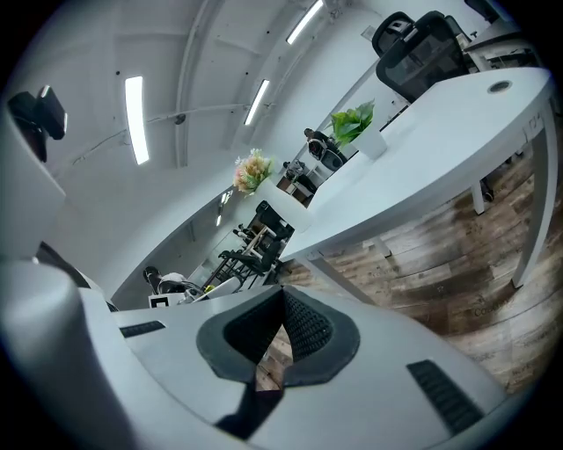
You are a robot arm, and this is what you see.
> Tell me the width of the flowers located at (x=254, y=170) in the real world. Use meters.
Approximately 0.151 m.
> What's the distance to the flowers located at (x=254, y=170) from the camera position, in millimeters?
Approximately 437 mm.
